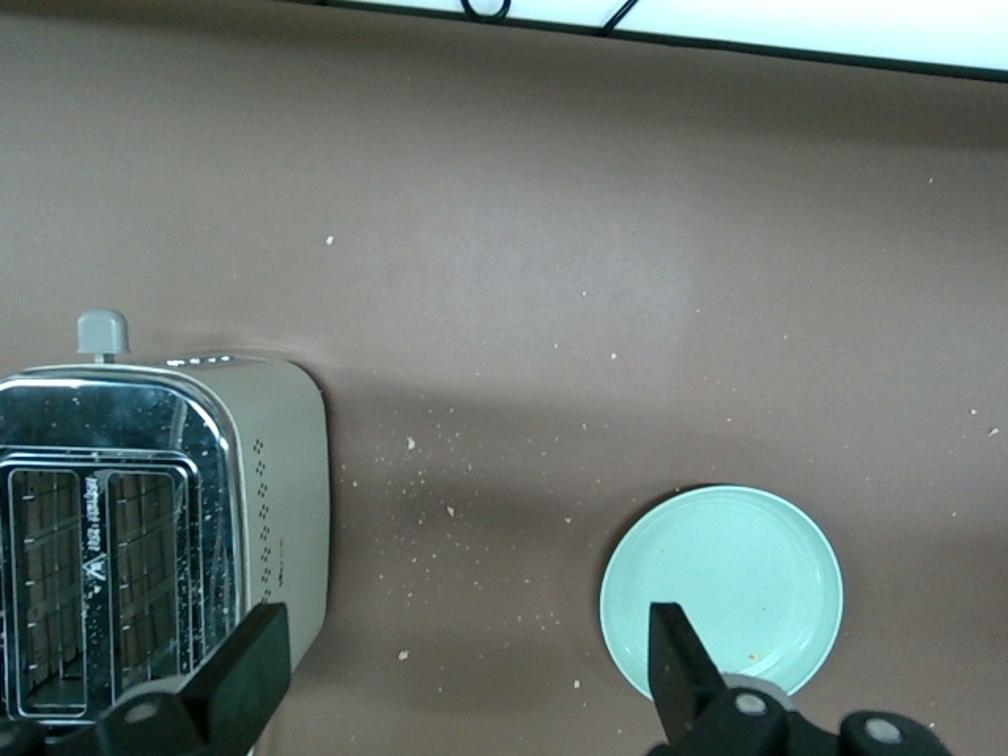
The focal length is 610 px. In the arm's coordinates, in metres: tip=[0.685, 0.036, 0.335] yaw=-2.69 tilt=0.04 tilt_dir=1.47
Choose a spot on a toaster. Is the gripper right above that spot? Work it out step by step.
Toaster: pixel (145, 507)
Going straight down, the gripper lands at: (505, 410)
Offset right in the picture ~ -0.211 m
Offset up in the picture ~ -0.031 m
Picture right, in the arm's axes = (cos(yaw), sin(yaw)) = (cos(-2.69), sin(-2.69)) = (-0.900, -0.436)
Picture up, in the arm's axes = (-sin(yaw), cos(yaw)) = (0.436, -0.900)
Move = offset right * picture right + offset up * picture up = -0.211 * (-0.900, -0.436) + (-0.031) * (0.436, -0.900) = (0.176, 0.120) m
Goal = tip + move = (0.685, 0.036) + (0.176, 0.120) = (0.861, 0.156) m
Distance to move = sqrt(0.176**2 + 0.120**2) = 0.213 m
Lined up (within 0.02 m)? 0.213 >= 0.02, so no
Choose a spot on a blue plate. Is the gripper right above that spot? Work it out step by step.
Blue plate: pixel (733, 552)
Going straight down, the gripper lands at: (505, 410)
Offset right in the picture ~ 0.189 m
Offset up in the picture ~ -0.122 m
Picture right, in the arm's axes = (cos(yaw), sin(yaw)) = (cos(-2.69), sin(-2.69)) = (-0.900, -0.436)
Picture up, in the arm's axes = (-sin(yaw), cos(yaw)) = (0.436, -0.900)
Move = offset right * picture right + offset up * picture up = 0.189 * (-0.900, -0.436) + (-0.122) * (0.436, -0.900) = (-0.223, 0.027) m
Goal = tip + move = (0.685, 0.036) + (-0.223, 0.027) = (0.462, 0.063) m
Distance to move = sqrt((-0.223)**2 + 0.027**2) = 0.225 m
Lined up (within 0.02 m)? 0.225 >= 0.02, so no
